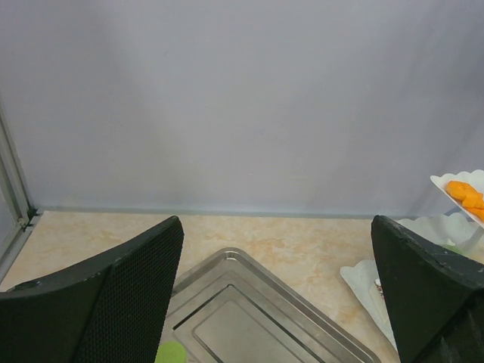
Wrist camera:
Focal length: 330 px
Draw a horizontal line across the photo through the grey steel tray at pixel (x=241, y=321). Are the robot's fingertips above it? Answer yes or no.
yes
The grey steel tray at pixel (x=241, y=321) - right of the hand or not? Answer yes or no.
no
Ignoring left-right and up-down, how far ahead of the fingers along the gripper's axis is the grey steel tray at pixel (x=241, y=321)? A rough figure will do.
3 in
